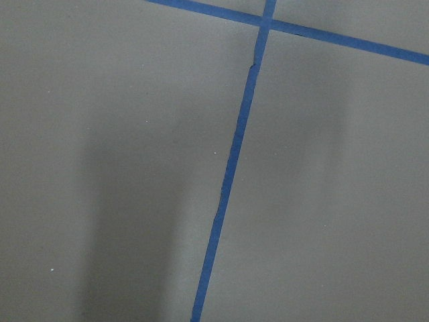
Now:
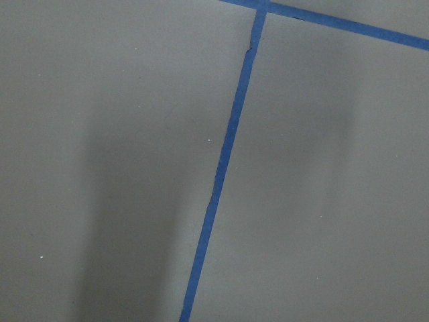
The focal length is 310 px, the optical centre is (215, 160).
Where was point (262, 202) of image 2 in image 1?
[267, 212]
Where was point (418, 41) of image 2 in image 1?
[414, 55]
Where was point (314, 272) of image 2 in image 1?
[318, 279]
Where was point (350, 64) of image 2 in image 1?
[350, 78]
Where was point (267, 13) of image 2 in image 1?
[270, 30]
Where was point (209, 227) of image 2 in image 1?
[216, 238]
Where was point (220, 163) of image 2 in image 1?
[226, 175]
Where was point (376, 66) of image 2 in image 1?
[374, 79]
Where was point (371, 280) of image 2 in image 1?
[374, 286]
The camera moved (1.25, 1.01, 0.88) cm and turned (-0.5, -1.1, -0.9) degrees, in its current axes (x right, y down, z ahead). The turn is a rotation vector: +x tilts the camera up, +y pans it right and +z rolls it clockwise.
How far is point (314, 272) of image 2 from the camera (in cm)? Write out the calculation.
In image 1: (318, 279)
Lens distortion: small
With the camera's turn undone = (318, 279) rotated by (0.5, 1.1, 0.9) degrees = (322, 278)
Shift in x = 322 - 314 = 8 px, too small to triangulate
Depth ≈ 31.9 cm
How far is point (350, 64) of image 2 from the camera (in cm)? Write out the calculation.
In image 1: (350, 78)
Lens distortion: small
With the camera's turn undone = (350, 78) rotated by (0.5, 1.1, 0.9) degrees = (359, 77)
Shift in y = 77 - 64 = 13 px
Pixels from centre = 77 - 160 = -83 px
Depth = (focal length · move down - pixels from centre · move ahead) / shift = (310 · 1.01 - (-83) · 0.88) / 13 = (313.1 - (-73.04)) / 13 = 386.14 / 13 = 29.7 cm
